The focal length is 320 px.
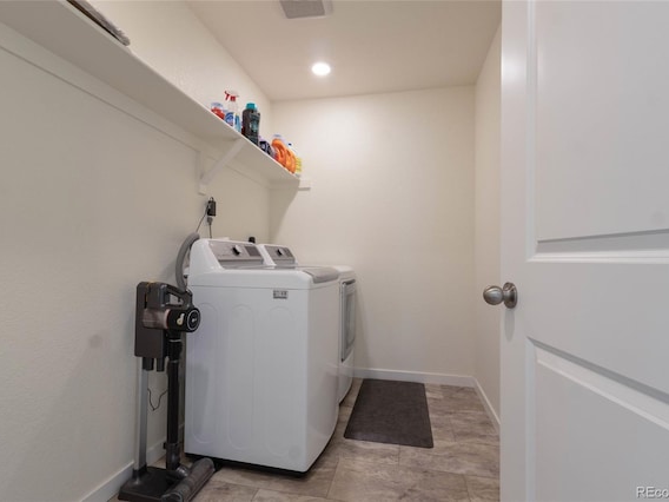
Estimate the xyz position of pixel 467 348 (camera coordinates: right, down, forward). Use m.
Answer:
(1.08, 0.79, 2.63)

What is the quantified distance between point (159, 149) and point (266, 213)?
1.39m

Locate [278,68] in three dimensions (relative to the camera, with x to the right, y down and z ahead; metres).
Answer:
(-0.42, -1.39, 2.47)

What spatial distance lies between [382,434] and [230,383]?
945mm

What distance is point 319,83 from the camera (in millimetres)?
2678

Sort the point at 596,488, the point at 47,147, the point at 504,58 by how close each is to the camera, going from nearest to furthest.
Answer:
the point at 596,488 < the point at 504,58 < the point at 47,147

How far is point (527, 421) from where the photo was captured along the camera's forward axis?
0.70m

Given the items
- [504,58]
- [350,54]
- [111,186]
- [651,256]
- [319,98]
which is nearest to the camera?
[651,256]

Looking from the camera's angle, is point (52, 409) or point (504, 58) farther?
point (52, 409)

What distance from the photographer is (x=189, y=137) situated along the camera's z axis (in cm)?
178

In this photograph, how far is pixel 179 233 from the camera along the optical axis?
5.73 feet

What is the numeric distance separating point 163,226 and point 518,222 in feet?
5.11

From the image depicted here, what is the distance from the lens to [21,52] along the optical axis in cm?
102

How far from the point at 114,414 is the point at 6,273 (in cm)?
72

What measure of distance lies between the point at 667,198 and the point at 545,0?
0.52 m

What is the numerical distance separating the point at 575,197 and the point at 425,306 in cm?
225

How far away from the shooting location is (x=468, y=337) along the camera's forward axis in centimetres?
263

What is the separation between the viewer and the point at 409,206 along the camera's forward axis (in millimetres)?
2767

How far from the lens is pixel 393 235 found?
2.79 meters

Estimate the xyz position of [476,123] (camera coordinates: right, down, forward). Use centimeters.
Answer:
(115, -103, 261)

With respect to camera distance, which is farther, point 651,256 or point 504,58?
point 504,58

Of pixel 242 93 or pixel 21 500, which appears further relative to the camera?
pixel 242 93

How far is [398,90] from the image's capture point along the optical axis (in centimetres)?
278
